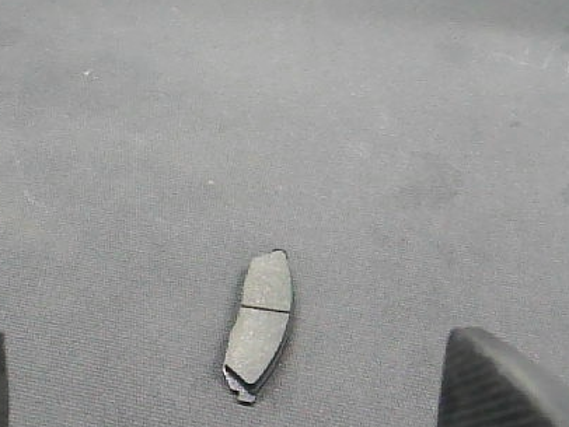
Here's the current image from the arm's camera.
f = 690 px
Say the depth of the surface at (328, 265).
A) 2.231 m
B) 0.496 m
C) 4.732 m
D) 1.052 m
B
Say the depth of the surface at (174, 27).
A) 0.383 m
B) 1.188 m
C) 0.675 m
C
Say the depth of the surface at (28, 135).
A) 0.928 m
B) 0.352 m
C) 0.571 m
C
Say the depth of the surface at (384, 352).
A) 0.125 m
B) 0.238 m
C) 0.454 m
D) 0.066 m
C
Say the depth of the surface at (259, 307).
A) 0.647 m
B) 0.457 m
B
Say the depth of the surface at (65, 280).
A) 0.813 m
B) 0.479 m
B
